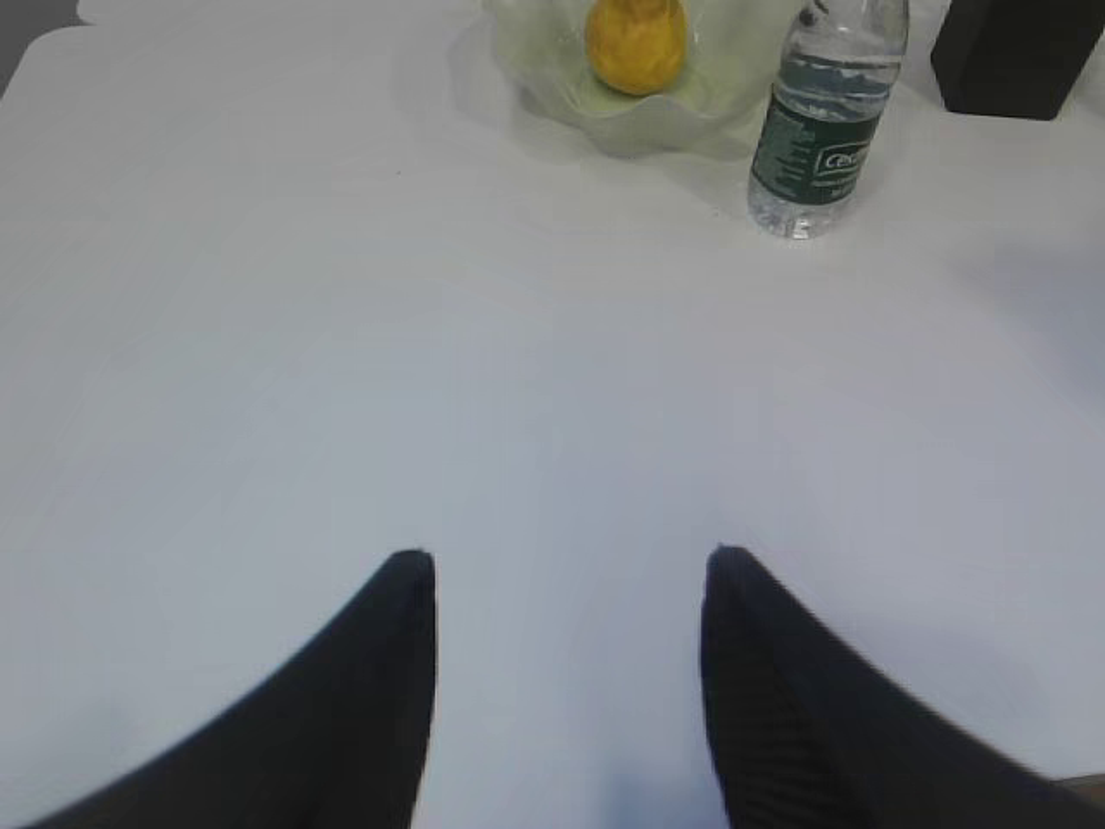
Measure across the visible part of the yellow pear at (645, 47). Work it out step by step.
Real span ≈ 6.3 cm
Edge pixels: (587, 47), (684, 47)
Apparent span = 684 − 587 = 97 px
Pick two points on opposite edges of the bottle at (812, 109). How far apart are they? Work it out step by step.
Real span ≈ 5.5 cm
Edge pixels: (773, 99), (876, 127)
Apparent span = √((876 − 773)² + (127 − 99)²) = 107 px
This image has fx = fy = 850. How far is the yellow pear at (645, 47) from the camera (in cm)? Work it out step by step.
Distance from the camera = focal length × real span / apparent span = 850 × 6.3 / 97 = 55.2 cm
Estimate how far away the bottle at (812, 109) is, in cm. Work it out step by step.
Distance from the camera = focal length × real span / apparent span = 850 × 5.5 / 107 = 43.7 cm
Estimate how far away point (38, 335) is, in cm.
43.9
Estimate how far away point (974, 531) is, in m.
0.38
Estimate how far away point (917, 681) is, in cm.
33.7
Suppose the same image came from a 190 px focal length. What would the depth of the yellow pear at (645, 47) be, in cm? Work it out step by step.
Distance from the camera = focal length × real span / apparent span = 190 × 6.3 / 97 = 12.3 cm
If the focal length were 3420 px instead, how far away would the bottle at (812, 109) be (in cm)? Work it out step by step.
Distance from the camera = focal length × real span / apparent span = 3420 × 5.5 / 107 = 175.8 cm
